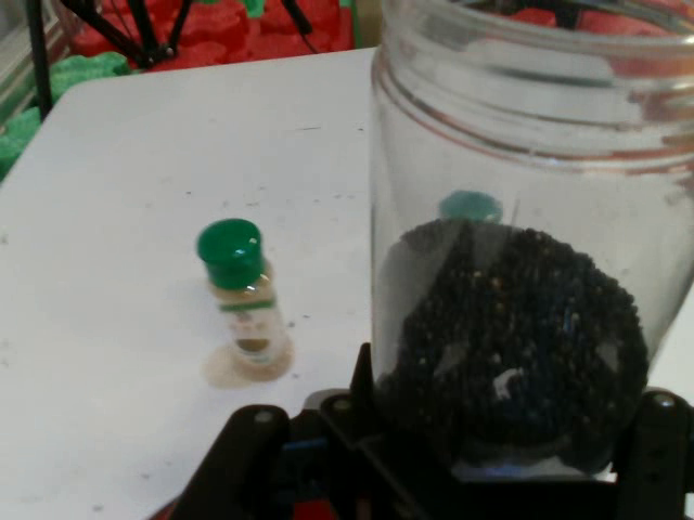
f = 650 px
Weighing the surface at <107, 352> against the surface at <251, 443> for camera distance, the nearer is the surface at <251, 443>.
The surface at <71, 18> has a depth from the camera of 106 centimetres.
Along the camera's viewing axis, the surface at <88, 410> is 41 centimetres out.
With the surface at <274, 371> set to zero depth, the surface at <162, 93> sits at 34 centimetres.
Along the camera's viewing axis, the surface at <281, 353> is 40 centimetres out.
